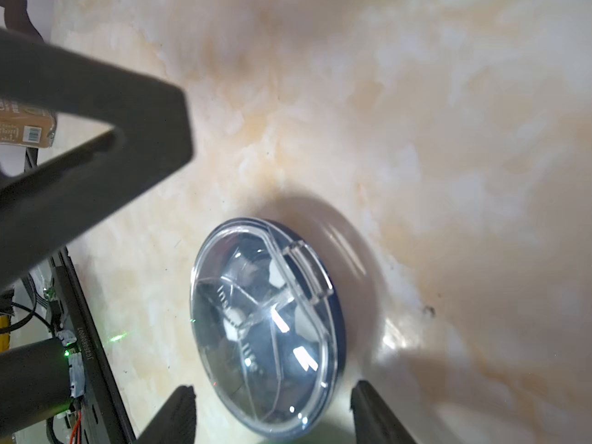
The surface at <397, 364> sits 3.9 inches from the camera.
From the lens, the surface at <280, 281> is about 4.4 inches away.
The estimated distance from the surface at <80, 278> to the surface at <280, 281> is 10.9 inches.
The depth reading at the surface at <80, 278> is 11.5 inches.
